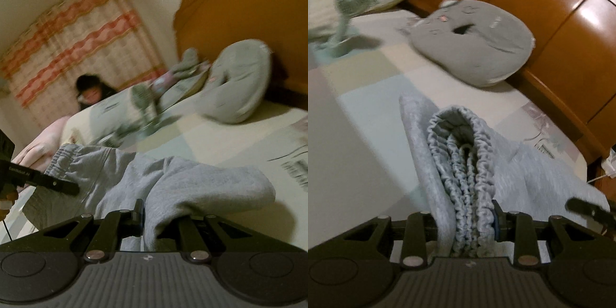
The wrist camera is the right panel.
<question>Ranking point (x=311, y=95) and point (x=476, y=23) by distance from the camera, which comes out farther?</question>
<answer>point (x=476, y=23)</answer>
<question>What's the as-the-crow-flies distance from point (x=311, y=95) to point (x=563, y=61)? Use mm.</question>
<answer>about 671 mm</answer>
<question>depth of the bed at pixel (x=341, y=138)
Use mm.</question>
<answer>about 263 mm</answer>
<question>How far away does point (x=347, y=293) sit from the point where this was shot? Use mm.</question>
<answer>about 37 mm</answer>
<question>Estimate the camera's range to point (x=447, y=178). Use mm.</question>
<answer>about 127 mm</answer>
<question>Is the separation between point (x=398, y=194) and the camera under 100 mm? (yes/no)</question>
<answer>no</answer>
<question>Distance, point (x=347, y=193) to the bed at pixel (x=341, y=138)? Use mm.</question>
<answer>about 93 mm</answer>
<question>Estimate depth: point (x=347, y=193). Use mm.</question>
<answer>about 223 mm</answer>
